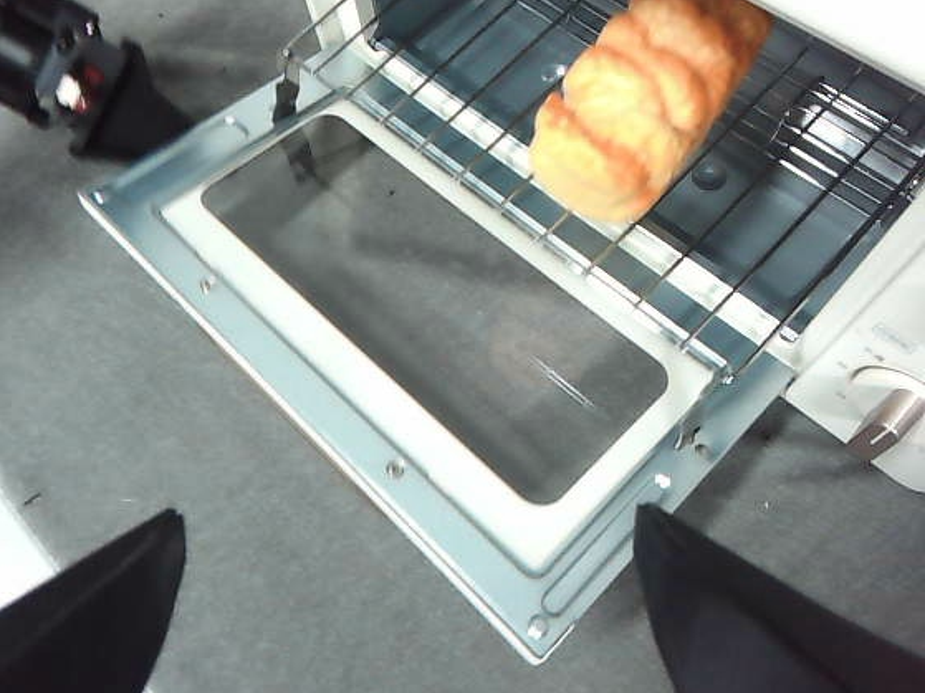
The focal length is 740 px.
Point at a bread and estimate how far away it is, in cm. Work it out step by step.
Location: (639, 98)
Endpoints: (586, 51), (704, 138)
Span in pixels = √((704 - 586)² + (138 - 51)²) = 147 px
Real span ≈ 5.6 cm
Distance = focal length × real span / span in pixels = 740 × 5.6 / 147 = 28.2 cm
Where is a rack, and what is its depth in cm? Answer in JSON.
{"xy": [816, 143], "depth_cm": 36.7}
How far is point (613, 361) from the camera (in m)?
0.370
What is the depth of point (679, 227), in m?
0.373
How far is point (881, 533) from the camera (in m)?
0.324
